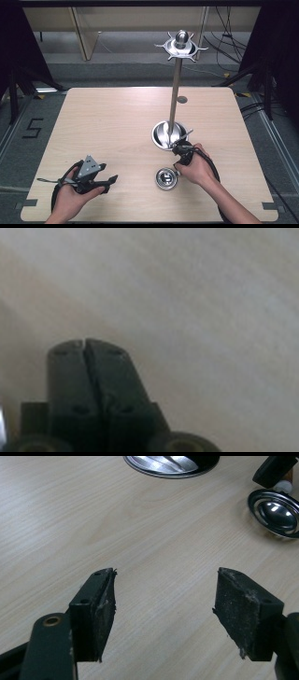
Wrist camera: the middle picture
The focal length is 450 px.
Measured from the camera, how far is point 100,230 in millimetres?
120

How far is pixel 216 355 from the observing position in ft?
0.406

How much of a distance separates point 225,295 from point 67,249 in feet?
0.139

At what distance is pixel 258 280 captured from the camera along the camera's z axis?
0.409ft

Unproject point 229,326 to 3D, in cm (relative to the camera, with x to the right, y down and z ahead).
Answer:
(2.0, -0.3, 12.4)

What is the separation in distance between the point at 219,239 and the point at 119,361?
51 millimetres

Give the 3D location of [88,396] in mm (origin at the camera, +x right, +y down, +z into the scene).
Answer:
(-11, 10, 79)

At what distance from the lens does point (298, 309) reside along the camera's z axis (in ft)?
0.414

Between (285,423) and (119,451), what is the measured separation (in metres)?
0.064

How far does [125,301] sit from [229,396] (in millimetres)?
36

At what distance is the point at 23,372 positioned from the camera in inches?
4.62

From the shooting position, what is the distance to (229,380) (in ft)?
0.407

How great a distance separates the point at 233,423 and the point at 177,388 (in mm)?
17

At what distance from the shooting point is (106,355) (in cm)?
9.0

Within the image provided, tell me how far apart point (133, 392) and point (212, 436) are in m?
0.049

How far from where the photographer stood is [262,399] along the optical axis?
0.125 metres

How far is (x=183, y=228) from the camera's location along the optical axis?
4.81 inches

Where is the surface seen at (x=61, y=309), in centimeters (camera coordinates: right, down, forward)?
(-2.3, -0.8, 11.9)
